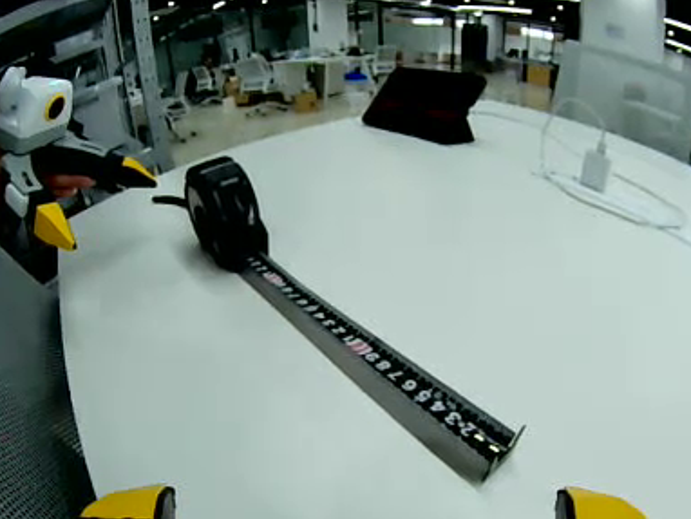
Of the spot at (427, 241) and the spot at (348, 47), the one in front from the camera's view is the spot at (427, 241).
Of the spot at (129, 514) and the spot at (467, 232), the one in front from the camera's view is the spot at (129, 514).
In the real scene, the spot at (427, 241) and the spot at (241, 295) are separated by 154 millimeters, point to point.
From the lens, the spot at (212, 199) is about 287 millimeters away.
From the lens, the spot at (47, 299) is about 301 millimeters away.
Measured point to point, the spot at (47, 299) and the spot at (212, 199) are 213 millimeters apart.
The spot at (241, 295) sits 264 millimeters from the camera.
